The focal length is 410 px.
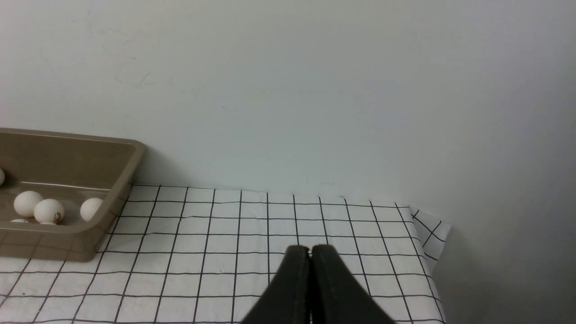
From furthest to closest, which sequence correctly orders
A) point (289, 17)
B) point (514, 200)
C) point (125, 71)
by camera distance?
point (514, 200) > point (125, 71) > point (289, 17)

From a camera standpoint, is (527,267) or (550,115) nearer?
(550,115)

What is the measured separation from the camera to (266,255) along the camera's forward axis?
0.631m

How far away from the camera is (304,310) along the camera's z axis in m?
0.083

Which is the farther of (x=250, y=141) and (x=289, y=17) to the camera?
(x=250, y=141)

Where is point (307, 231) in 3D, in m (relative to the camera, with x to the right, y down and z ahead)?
(0.018, 0.106, 0.684)

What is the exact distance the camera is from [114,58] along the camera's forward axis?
2.016 feet

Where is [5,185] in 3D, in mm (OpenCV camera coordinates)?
(-497, 28, 698)

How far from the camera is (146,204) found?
27.50 inches

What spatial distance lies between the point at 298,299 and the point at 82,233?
0.509 metres

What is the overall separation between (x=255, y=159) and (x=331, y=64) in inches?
8.39

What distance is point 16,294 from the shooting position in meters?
0.527

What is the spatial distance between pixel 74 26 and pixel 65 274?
1.151 feet

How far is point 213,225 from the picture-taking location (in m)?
0.673

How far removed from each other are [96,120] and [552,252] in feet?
2.991

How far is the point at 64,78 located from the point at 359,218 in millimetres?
531

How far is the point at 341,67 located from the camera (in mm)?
621

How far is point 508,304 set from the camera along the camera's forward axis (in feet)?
3.097

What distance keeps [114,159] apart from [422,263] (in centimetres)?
53.6

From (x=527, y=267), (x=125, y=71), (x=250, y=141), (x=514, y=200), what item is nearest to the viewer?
(x=125, y=71)

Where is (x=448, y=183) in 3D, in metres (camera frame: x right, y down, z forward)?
(0.277, 0.027, 0.748)

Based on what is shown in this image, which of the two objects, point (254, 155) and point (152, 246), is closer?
point (152, 246)

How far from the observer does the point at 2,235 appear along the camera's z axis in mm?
531
